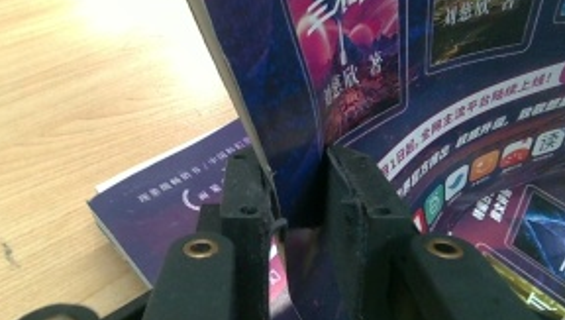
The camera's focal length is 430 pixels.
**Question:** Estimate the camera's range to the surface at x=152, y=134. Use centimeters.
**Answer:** about 23.7 cm

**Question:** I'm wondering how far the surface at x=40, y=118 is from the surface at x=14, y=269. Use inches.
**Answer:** about 3.9 in

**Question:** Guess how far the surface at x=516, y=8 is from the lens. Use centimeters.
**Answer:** about 12.4 cm

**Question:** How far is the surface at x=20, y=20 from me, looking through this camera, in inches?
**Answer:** about 12.0 in

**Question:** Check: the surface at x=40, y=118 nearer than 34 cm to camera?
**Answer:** yes

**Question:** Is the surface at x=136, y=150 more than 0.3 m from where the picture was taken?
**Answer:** no

